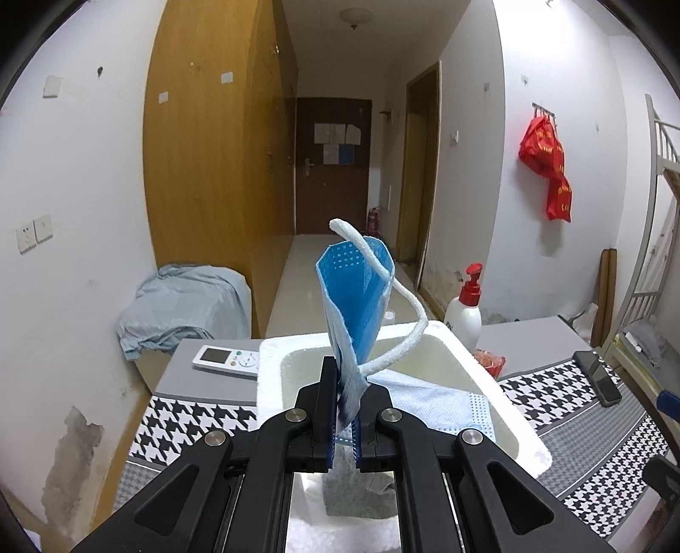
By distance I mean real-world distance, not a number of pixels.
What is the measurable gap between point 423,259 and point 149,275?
204.0 centimetres

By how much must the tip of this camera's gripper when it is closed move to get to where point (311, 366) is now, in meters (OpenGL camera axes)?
(-0.026, -0.024, -0.083)

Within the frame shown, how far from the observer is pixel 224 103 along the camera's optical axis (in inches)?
34.96

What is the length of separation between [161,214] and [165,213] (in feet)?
0.09

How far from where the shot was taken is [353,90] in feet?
9.31

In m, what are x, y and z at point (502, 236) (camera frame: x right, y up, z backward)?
(0.883, 0.328, -1.215)

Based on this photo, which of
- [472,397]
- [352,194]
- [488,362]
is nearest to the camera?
[472,397]

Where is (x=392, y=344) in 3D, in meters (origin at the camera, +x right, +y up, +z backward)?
(0.045, -0.043, -0.227)

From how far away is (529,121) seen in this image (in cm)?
89.5

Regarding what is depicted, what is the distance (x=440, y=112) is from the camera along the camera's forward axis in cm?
155.6

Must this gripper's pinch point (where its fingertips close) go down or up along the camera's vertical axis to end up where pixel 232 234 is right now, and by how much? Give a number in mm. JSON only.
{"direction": "up", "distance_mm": 348}

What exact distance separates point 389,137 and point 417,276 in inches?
75.25

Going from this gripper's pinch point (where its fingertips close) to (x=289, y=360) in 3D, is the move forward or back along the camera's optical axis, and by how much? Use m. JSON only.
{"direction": "forward", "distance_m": 0.073}

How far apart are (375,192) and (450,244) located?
2.25 metres

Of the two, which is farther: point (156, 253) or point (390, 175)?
point (390, 175)

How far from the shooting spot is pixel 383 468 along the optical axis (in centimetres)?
6.6

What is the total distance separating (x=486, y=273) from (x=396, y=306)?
918 mm

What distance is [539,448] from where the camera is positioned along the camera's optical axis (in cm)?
11.2

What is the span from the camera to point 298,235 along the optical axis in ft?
12.34

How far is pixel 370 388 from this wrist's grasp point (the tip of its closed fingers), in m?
0.04

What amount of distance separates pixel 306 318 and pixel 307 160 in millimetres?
2496

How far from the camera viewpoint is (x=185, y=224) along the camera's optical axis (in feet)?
3.79

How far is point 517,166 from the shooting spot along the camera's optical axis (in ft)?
3.37

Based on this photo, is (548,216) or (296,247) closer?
(548,216)

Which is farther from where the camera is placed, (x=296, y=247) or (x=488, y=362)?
(x=296, y=247)

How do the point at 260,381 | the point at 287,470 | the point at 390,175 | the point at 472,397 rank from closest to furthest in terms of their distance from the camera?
the point at 287,470 → the point at 472,397 → the point at 260,381 → the point at 390,175

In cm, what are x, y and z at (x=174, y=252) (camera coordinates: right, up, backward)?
(-92.8, 24.3, -121.6)
